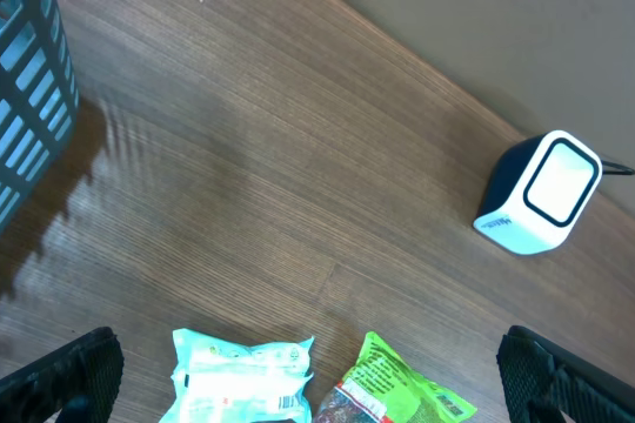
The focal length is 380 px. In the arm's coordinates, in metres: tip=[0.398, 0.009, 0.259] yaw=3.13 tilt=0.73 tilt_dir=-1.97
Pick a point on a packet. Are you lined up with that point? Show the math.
Packet: pixel (239, 382)
Going straight down, the gripper lands at: (216, 306)
Error right in the picture ≈ 0.019 m
Error up in the picture ≈ -0.060 m
Picture right, in the arm's axes = (cos(yaw), sin(yaw)) = (cos(3.13), sin(3.13)) = (-1.000, 0.012)
Picture up, in the arm's axes = (-sin(yaw), cos(yaw)) = (-0.012, -1.000)
Move = error right · picture right + error up · picture up = 0.019 · (-1.000, 0.012) + (-0.060) · (-0.012, -1.000) = (-0.018, 0.060) m
Goal = tip + move = (0.398, 0.009) + (-0.018, 0.060) = (0.380, 0.069) m
Distance to move = √((-0.018)² + 0.060²) = 0.063 m
Lined up (within 0.02 m)? 0.063 ≥ 0.02, so no
